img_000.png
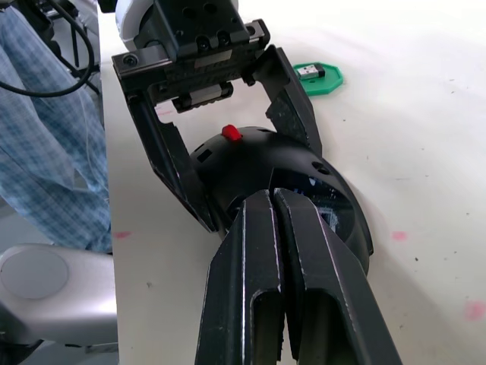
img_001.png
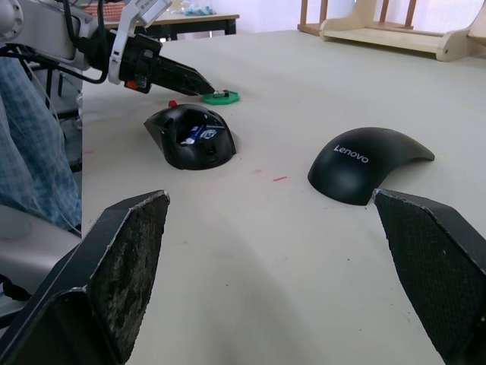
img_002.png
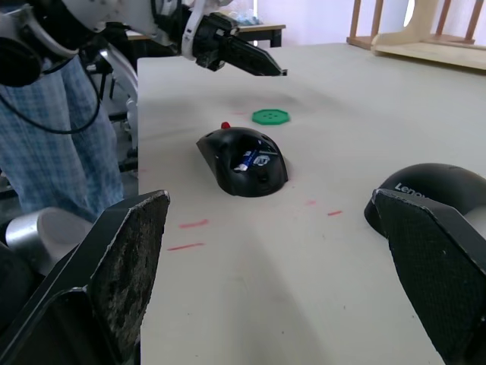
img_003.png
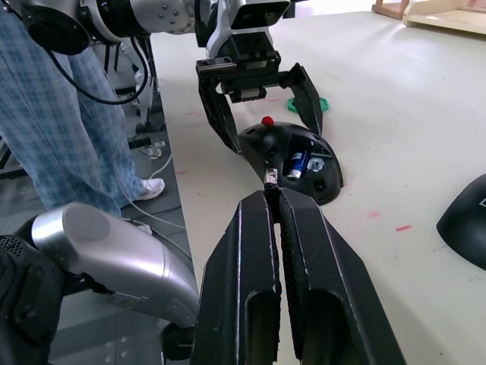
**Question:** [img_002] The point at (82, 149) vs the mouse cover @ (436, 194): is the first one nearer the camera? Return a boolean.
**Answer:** False

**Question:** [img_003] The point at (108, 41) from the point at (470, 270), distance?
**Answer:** 395 millimetres.

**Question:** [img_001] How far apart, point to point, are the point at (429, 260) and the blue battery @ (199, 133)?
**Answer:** 200 millimetres.

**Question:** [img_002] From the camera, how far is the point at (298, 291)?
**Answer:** 164 millimetres.

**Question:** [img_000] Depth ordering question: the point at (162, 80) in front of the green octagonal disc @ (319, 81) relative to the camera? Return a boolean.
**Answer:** True

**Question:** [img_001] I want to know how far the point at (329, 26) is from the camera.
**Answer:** 753 millimetres.

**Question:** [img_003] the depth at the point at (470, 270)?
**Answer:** 173 millimetres.

